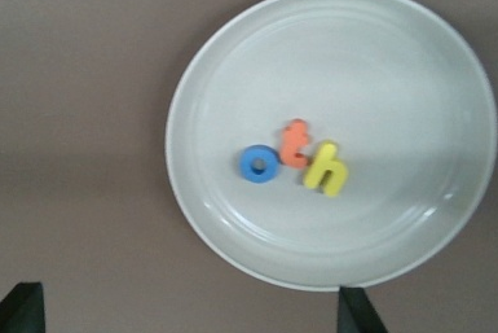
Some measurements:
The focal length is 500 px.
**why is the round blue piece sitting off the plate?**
it's actually on the plate

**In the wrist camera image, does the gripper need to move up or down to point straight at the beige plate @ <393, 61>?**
Direction: up.

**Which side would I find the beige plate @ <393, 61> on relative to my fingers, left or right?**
Right, I think.

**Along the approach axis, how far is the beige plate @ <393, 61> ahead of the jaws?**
About 14.8 cm, forward only.

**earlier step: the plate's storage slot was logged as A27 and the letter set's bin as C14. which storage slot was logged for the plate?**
the plate's storage slot was logged as A27.

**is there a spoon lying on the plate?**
no, there's no spoon on the plate.

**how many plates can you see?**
just one plate

